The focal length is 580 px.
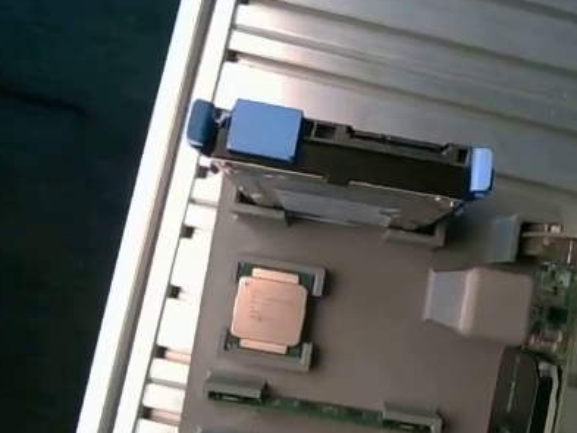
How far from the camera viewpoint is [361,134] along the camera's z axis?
228 mm

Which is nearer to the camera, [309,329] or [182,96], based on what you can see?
[309,329]

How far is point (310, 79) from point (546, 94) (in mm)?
161

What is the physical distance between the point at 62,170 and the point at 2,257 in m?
0.223

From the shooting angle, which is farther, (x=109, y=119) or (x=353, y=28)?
(x=109, y=119)

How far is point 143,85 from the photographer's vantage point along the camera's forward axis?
51.71 inches

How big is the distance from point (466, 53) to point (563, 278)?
6.80 inches

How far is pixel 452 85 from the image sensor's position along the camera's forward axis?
387 mm

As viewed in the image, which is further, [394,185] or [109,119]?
[109,119]

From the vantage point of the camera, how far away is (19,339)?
1267 mm

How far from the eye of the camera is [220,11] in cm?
40.2

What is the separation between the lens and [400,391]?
356mm

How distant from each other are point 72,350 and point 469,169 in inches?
47.02

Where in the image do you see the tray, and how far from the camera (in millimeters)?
[370,366], 360 millimeters

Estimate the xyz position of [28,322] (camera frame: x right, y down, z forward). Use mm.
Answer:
(-545, 225, 1270)

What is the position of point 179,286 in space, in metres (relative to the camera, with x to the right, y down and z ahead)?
(-0.070, 0.047, 0.386)

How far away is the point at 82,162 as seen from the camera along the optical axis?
4.276 ft

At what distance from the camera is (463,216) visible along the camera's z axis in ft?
1.203
